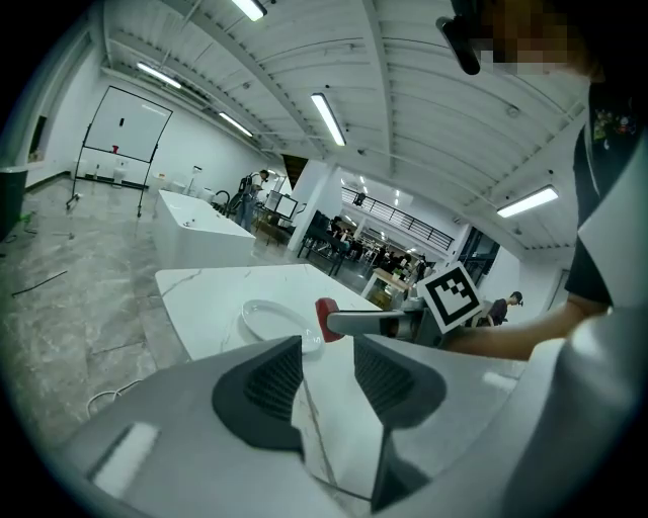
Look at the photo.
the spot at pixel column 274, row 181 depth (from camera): 4999 millimeters.
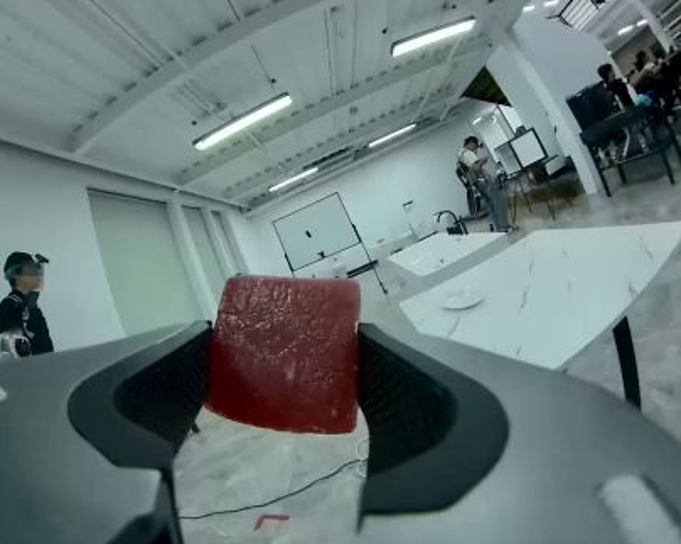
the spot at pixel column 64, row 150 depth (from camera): 1301 millimeters.
